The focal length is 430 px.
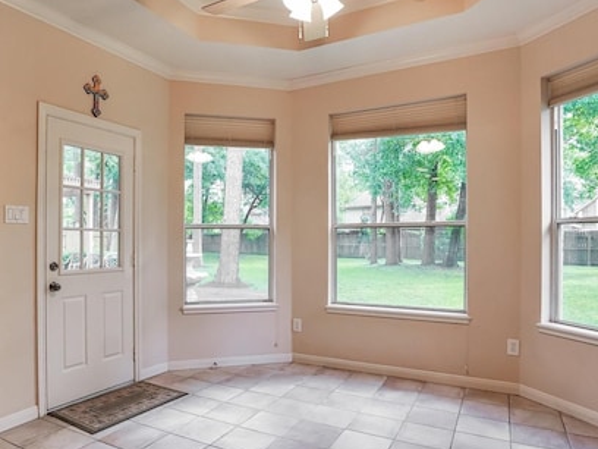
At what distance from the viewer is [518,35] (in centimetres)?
353

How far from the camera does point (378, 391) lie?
3.46 metres

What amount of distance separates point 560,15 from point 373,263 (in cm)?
221

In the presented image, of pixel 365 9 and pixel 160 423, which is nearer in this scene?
pixel 160 423

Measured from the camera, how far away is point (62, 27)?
2881 millimetres

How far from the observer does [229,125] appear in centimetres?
407

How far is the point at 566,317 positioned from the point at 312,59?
2.77 meters

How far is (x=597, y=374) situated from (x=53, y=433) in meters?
3.46

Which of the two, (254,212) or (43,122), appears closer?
(43,122)

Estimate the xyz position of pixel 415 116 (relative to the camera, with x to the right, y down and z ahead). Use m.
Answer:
(0.97, -0.91, 3.90)

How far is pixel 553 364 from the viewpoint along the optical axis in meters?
3.29

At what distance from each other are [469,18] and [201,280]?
2.97 m

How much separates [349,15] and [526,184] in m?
1.84

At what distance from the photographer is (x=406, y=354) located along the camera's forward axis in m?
3.82

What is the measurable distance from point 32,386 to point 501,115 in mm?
3923

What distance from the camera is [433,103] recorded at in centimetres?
385

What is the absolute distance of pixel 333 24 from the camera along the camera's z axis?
3504mm

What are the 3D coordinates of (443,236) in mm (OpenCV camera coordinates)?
(1181, 113, 3811)

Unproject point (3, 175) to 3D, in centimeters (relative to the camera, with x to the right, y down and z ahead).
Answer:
(-183, -30, 250)

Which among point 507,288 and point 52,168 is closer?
point 52,168

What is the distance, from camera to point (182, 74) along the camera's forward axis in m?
3.90

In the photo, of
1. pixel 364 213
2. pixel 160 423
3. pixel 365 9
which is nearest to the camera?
pixel 160 423

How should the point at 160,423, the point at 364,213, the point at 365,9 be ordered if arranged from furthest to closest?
the point at 364,213 > the point at 365,9 > the point at 160,423
